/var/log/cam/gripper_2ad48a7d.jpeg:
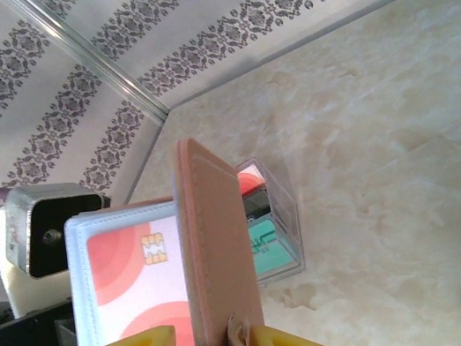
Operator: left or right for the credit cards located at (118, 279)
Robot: left
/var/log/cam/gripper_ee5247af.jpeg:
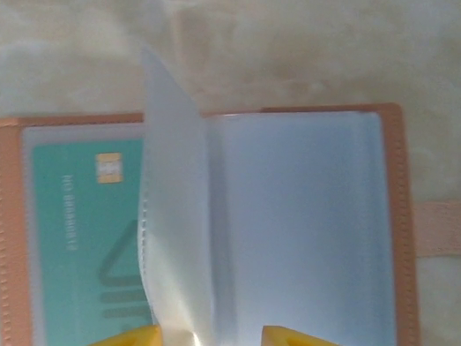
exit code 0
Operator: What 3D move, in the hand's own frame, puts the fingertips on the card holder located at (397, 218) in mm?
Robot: right by 74 millimetres, up by 10 millimetres, forward by 54 millimetres
